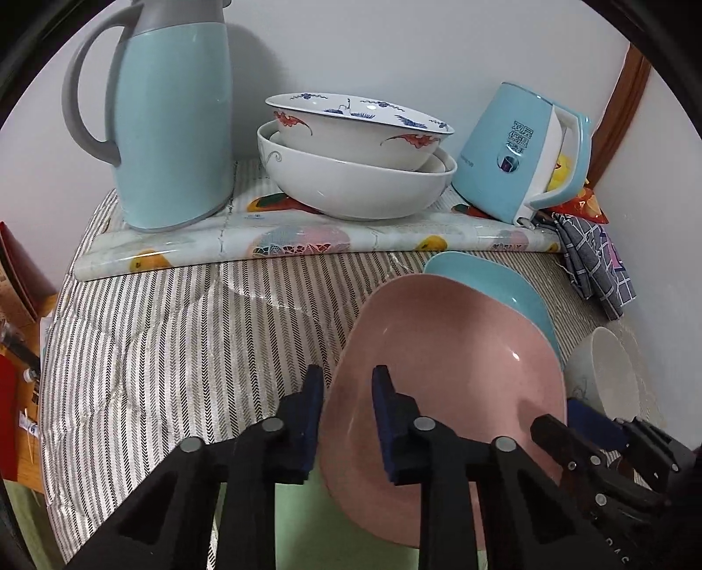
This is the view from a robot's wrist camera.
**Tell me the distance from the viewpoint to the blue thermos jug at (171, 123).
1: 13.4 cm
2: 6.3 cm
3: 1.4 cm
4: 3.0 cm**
1

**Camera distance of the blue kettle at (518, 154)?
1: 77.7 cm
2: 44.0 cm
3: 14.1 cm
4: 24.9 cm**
4

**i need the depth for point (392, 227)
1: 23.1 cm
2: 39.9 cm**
1

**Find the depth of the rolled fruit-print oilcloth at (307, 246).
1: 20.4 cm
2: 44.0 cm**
1

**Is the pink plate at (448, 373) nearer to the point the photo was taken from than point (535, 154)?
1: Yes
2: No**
1

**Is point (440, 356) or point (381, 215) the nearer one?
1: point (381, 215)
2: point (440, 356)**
2

